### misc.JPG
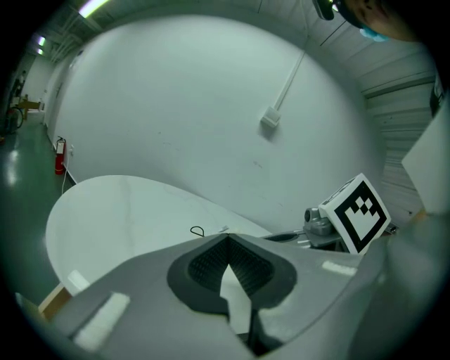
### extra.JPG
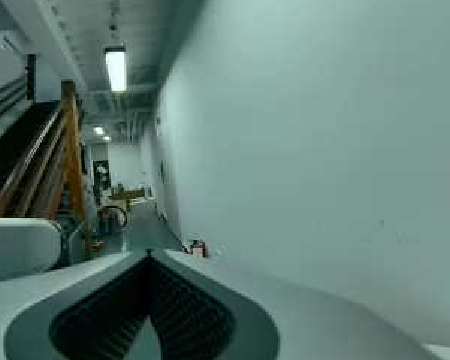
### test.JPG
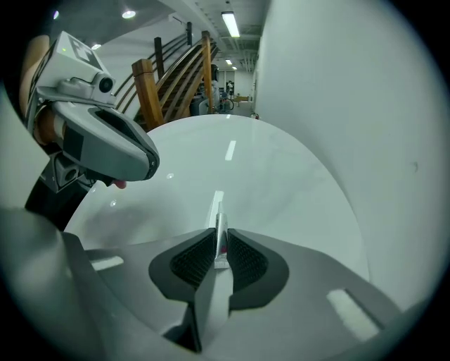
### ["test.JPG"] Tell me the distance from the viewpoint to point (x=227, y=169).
It's 7.3 inches away.

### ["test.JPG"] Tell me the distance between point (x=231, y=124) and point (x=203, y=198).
12.2 inches

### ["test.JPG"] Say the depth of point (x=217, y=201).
The depth is 5.5 inches.

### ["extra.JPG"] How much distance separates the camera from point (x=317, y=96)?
26.5 inches from the camera.

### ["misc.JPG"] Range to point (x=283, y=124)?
20.7 inches, roughly.

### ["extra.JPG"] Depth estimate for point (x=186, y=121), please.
Approximately 77.1 inches.

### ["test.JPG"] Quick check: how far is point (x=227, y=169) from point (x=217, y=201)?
~2.7 inches

